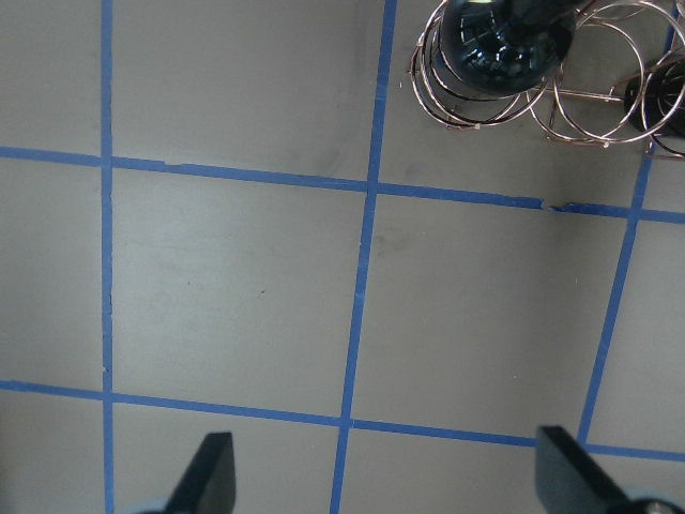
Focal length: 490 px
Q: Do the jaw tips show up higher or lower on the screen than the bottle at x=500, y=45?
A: lower
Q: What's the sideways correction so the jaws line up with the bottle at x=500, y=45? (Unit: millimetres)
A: right: 68 millimetres
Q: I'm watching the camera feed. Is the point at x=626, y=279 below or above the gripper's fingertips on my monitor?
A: above
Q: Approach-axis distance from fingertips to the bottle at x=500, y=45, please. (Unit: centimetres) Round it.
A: around 11 centimetres
